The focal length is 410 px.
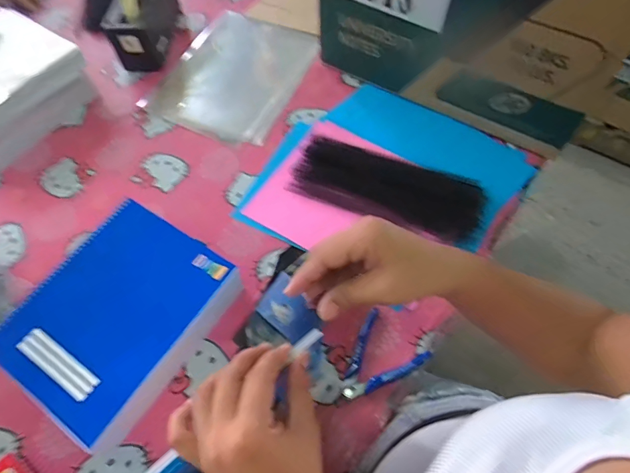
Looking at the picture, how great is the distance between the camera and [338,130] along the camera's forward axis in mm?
686

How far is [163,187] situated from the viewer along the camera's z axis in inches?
25.50

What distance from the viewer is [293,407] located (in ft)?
0.916

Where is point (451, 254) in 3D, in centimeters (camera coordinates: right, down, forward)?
(10.5, 1.4, 31.7)

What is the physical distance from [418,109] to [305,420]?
577 millimetres

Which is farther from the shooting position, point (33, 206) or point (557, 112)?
point (33, 206)

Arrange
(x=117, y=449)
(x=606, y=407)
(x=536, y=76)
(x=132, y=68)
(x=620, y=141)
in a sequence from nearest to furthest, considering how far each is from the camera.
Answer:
(x=606, y=407) < (x=117, y=449) < (x=536, y=76) < (x=132, y=68) < (x=620, y=141)

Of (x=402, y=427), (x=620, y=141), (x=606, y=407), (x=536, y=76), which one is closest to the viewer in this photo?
(x=606, y=407)

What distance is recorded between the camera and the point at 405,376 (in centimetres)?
49.3

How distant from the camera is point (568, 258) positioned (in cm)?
152.4

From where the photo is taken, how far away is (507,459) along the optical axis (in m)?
0.226

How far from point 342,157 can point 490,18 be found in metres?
0.266

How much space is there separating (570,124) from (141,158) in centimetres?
65.3

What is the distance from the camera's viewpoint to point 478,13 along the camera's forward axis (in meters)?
0.546

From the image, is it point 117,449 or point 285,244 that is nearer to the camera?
point 117,449

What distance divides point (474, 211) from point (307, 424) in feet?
1.358

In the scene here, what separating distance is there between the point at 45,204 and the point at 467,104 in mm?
694

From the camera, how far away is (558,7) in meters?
0.712

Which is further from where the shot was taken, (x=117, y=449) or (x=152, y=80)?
(x=152, y=80)

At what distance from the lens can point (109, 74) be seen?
79.8cm

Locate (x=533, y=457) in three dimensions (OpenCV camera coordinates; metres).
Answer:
(0.116, 0.118, 0.218)

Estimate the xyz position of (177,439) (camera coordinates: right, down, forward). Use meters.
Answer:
(-0.093, 0.136, 0.271)

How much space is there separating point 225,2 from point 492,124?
24.68 inches
